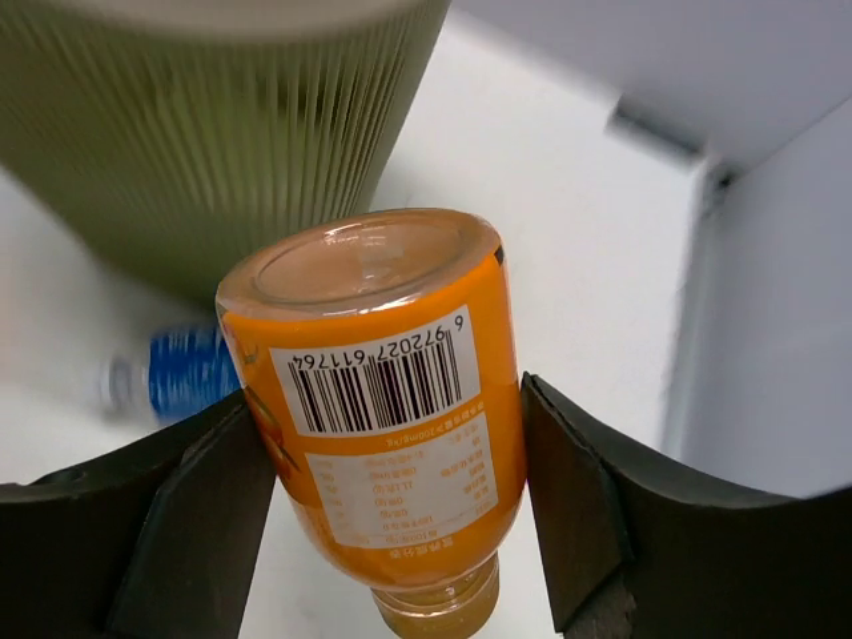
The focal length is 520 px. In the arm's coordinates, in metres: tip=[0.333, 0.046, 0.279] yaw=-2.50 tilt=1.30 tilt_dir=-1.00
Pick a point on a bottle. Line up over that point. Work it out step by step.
Bottle: pixel (368, 326)
Spot straight below the gripper: (404, 385)
Error right in the image ≈ -0.018 m
Error up in the image ≈ -0.008 m (as if seen from straight overhead; perspective puts the point's pixel above the landing spot)
Image right, in the arm's axes = (cos(yaw), sin(yaw)) = (cos(-2.50), sin(-2.50)) = (-0.801, -0.598)
Image up, in the arm's axes = (-sin(yaw), cos(yaw)) = (0.598, -0.801)
Move = error right × image right + error up × image up = -0.018 × (-0.801, -0.598) + (-0.008) × (0.598, -0.801) = (0.010, 0.017) m
New position = tip + move = (0.333, 0.046) + (0.010, 0.017) = (0.343, 0.063) m
Length of the move = √(0.010² + 0.017²) = 0.01972 m
Already lined up (within 0.02 m)? 0.01972 < 0.02, so yes
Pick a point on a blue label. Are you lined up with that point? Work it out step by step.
Blue label: pixel (191, 372)
Spot straight below the gripper: (404, 385)
Error right in the image ≈ -0.098 m
Error up in the image ≈ 0.057 m
Image right, in the arm's axes = (cos(yaw), sin(yaw)) = (cos(-2.50), sin(-2.50)) = (-0.801, -0.598)
Image up, in the arm's axes = (-sin(yaw), cos(yaw)) = (0.598, -0.801)
Move = error right × image right + error up × image up = -0.098 × (-0.801, -0.598) + 0.057 × (0.598, -0.801) = (0.113, 0.013) m
New position = tip + move = (0.333, 0.046) + (0.113, 0.013) = (0.446, 0.059) m
Length of the move = √(0.113² + 0.013²) = 0.114 m
Lined up (within 0.02 m)? 0.114 ≥ 0.02, so no
